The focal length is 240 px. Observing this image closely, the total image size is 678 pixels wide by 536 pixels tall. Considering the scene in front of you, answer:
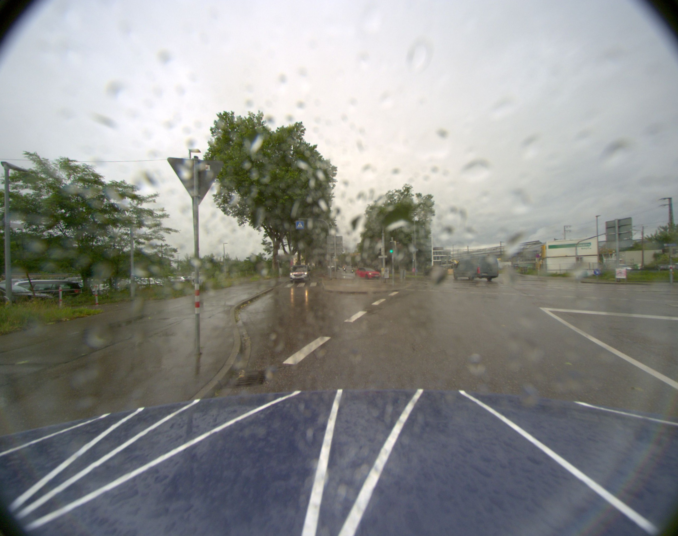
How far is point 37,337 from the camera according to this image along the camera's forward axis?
559 cm

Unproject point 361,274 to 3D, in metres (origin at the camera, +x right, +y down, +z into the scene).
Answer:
(2.67, 0.46, 29.35)

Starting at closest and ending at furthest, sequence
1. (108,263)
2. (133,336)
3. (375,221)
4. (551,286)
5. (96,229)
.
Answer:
(133,336)
(96,229)
(108,263)
(551,286)
(375,221)

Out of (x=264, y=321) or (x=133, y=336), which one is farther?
(x=264, y=321)

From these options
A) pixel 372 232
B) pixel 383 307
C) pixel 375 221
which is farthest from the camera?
pixel 372 232

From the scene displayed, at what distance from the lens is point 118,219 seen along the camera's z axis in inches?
497

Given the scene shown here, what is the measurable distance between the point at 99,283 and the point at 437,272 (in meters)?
36.7

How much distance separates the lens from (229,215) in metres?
38.3

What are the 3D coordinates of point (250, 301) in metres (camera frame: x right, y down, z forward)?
(-4.24, 1.45, 11.20)

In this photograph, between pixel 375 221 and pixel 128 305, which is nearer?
pixel 128 305

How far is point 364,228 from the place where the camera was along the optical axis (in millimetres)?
70906

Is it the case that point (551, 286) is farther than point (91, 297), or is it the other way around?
point (551, 286)

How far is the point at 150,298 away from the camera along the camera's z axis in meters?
11.9

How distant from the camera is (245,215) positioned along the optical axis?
40552 millimetres

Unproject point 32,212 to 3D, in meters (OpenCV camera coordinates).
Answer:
(-13.26, -2.52, 10.27)

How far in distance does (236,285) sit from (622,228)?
34.9m

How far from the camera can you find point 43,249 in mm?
11023

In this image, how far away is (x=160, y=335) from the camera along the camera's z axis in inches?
227

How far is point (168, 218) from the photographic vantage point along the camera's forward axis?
13.8 metres

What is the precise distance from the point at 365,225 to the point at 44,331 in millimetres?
65257

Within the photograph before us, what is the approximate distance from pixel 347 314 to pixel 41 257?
1490cm

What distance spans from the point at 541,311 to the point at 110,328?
505 inches

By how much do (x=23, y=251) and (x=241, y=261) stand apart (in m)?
39.1
